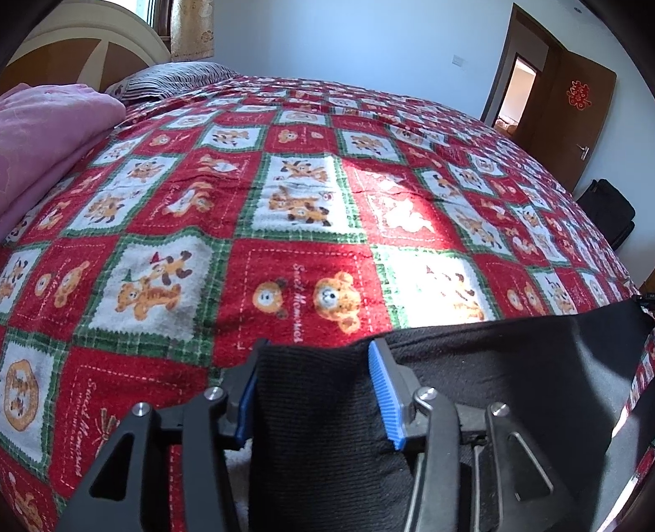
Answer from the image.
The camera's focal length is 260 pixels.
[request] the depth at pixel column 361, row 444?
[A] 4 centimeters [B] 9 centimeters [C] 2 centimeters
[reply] [B] 9 centimeters
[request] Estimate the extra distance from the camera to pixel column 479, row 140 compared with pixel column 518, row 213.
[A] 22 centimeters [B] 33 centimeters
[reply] [B] 33 centimeters
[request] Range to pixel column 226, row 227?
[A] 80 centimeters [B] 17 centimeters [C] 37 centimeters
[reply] [B] 17 centimeters
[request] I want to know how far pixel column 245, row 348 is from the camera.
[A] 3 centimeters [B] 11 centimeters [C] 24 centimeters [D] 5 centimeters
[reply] [B] 11 centimeters
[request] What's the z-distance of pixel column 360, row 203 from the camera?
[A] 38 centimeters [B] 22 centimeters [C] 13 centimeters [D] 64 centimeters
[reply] [B] 22 centimeters
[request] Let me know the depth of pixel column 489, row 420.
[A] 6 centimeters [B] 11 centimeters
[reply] [A] 6 centimeters
